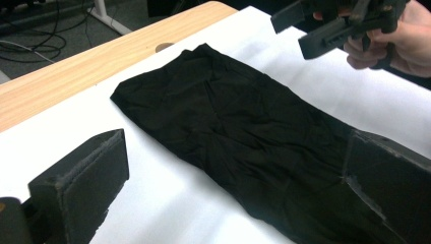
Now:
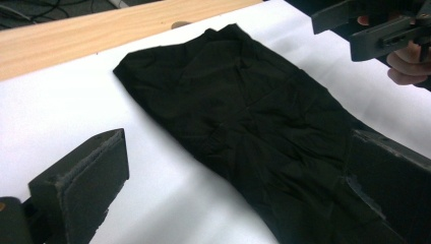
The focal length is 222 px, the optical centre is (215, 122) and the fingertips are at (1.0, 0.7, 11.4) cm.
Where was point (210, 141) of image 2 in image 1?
[187, 143]
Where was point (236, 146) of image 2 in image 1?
[206, 145]
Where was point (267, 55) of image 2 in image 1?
[234, 65]
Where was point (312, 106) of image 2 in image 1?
[275, 103]
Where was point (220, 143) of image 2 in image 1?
[194, 144]
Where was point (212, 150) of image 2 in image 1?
[189, 150]
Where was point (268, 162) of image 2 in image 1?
[234, 153]
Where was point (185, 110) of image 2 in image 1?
[168, 121]
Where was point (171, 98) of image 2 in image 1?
[156, 113]
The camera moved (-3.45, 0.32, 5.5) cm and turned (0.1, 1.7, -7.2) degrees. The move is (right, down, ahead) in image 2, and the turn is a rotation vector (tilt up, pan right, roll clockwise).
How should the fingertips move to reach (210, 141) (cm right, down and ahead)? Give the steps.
Match in image 1: (187, 143)
Lens distortion: small
Corrected for the turn = (187, 143) rotated by (-0.1, -1.7, 7.2) degrees = (178, 139)
Parallax in x = 178 − 210 = -32 px
Pixels from centre = 178 − 215 = -37 px
Depth = (focal length × move right − pixels from centre × move ahead) ÷ parallax = (222 × (-3.45) − (-37) × 5.5) ÷ (-32) = (-765.9 − (-203.5)) ÷ (-32) = -562.4 ÷ (-32) = 17.6 cm
Right of the camera = (x − centre x) × depth ÷ focal length = (210 − 215) × 17.6 ÷ 222 = -0.4 cm
Down from the camera = (y − centre y) × depth ÷ focal length = (141 − 122) × 17.6 ÷ 222 = 1.5 cm
Offset = (right, down, depth) − fingertips = (-0.4, 1.5, 17.6) − (1.0, 0.7, 11.4) = (-1.4, 0.8, 6.2) cm
Would closing now pinch that exact spot? no
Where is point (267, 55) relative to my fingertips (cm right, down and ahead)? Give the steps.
Match in image 1: (234, 65)
Lens distortion: small
Corrected for the turn = (234, 65) rotated by (-0.1, -1.7, 7.2) degrees = (234, 68)
Parallax in x = 234 − 267 = -33 px
Pixels from centre = 234 − 215 = 19 px
Depth = (focal length × move right − pixels from centre × move ahead) ÷ parallax = (222 × (-3.45) − 19 × 5.5) ÷ (-33) = (-765.9 − 104.5) ÷ (-33) = -870.4 ÷ (-33) = 26.4 cm
Right of the camera = (x − centre x) × depth ÷ focal length = (267 − 215) × 26.4 ÷ 222 = 6.2 cm
Down from the camera = (y − centre y) × depth ÷ focal length = (55 − 122) × 26.4 ÷ 222 = -8.0 cm
Offset = (right, down, depth) − fingertips = (6.2, -8.0, 26.4) − (1.0, 0.7, 11.4) = (5.2, -8.7, 15.0) cm
Would closing now pinch that exact spot? no
